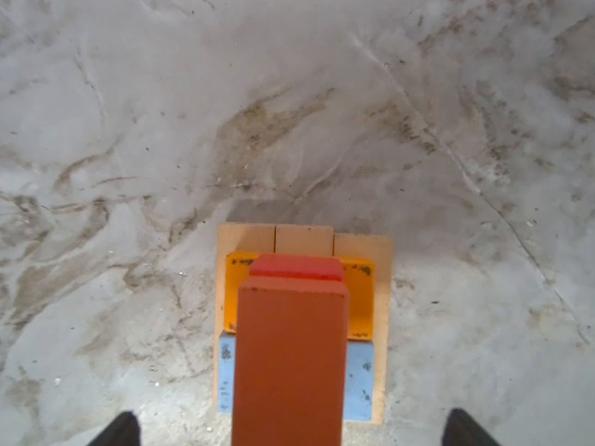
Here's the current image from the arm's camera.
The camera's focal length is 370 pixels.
camera range to the blue block located at column 360, row 387 (cm): 14.1
camera proximity point column 155, row 57 vs the orange-red block located at column 287, row 395: orange-red block located at column 287, row 395
closest to lens, the orange block located at column 360, row 301 or point column 299, row 213: orange block located at column 360, row 301
viewer distance to point column 412, row 297 (cm): 16.9
